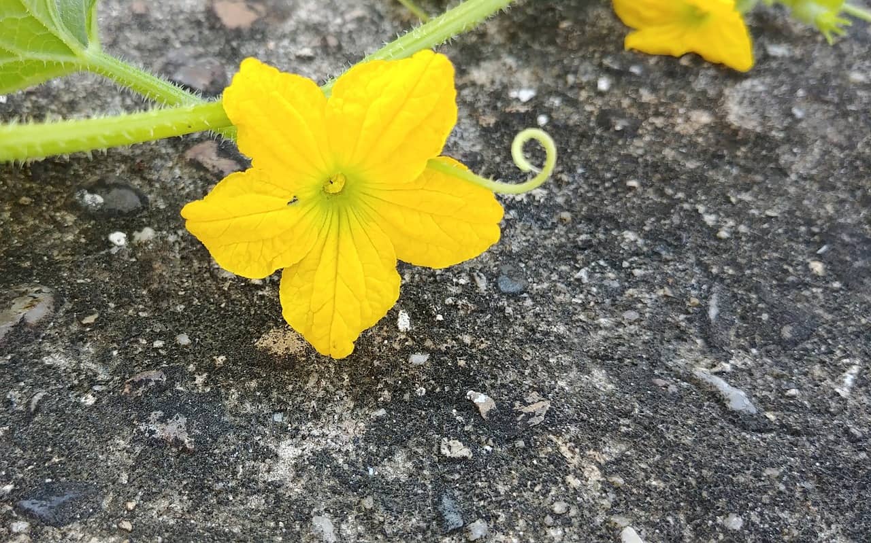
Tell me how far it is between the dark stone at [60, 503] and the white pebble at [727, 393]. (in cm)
~8.3 cm
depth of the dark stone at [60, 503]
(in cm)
~12.5 cm
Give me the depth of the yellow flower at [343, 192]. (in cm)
~13.3 cm
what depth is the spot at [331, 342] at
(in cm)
~13.1 cm
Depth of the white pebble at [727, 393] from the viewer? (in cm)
~14.1 cm
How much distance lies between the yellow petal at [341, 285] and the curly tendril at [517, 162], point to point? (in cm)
~2.6 cm
